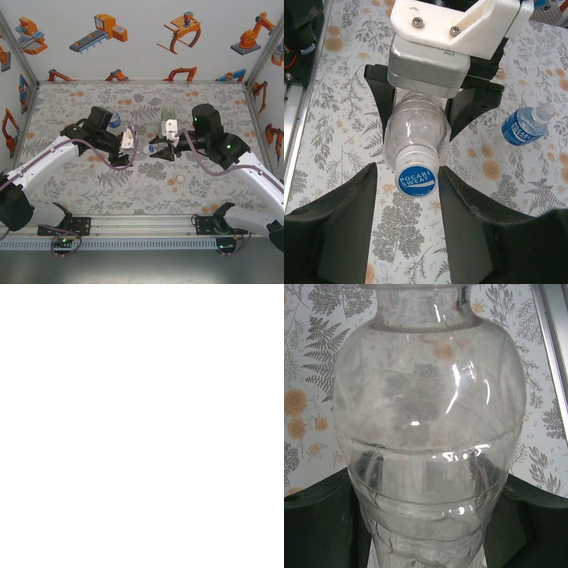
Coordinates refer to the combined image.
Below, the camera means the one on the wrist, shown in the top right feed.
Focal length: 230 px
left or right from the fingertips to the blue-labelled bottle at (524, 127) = right
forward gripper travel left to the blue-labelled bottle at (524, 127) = 19.2 cm
